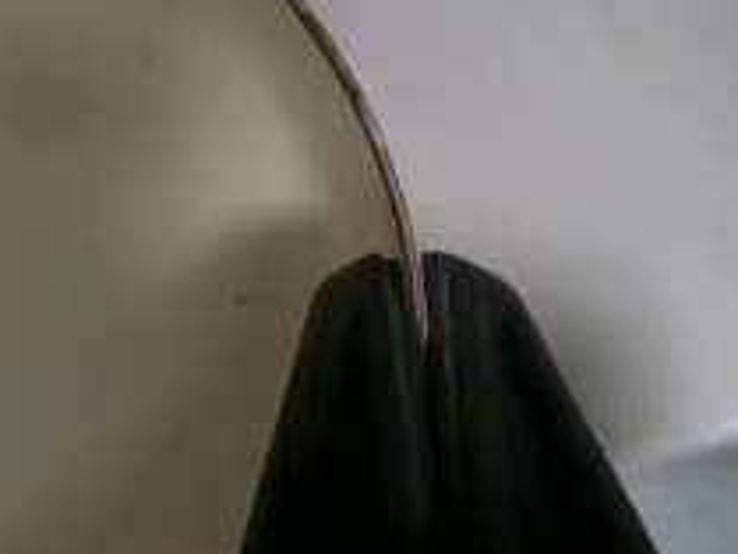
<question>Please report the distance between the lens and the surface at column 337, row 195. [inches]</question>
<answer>6.0 inches</answer>
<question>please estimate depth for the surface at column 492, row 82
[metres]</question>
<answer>0.184 metres</answer>
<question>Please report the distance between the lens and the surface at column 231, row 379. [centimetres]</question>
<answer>16.1 centimetres</answer>
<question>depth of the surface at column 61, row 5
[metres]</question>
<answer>0.165 metres</answer>
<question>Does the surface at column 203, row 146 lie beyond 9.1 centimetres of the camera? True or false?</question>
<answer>true</answer>
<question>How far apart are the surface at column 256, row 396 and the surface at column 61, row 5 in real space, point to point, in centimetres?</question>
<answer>6.2 centimetres</answer>
